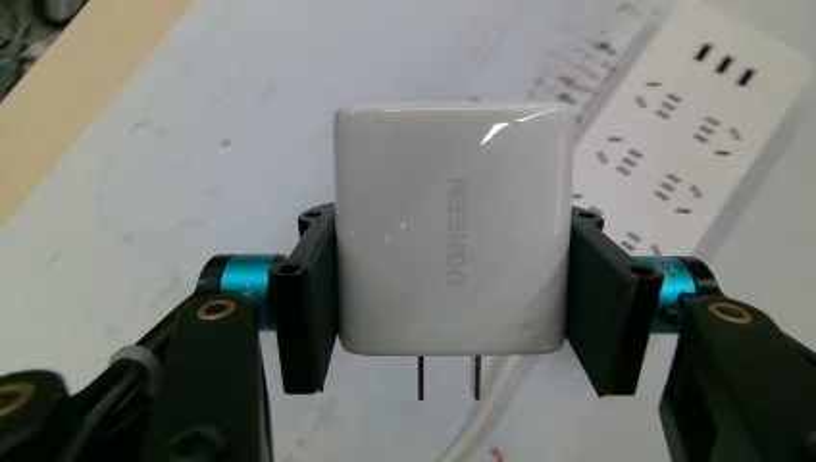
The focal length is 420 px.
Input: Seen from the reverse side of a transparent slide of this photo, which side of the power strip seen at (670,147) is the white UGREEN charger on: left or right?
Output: Right
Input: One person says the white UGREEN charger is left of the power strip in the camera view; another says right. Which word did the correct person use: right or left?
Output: Left
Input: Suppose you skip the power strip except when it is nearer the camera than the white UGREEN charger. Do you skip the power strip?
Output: Yes
